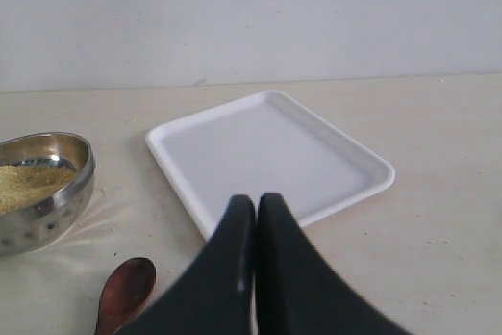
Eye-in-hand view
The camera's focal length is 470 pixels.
**Would someone who claims the millet bowl seen at 31,227 lies right of the image centre be mistaken?**
yes

**If the millet bowl seen at 31,227 is the target, which direction of camera turn would worsen the aim, left or right?**
right

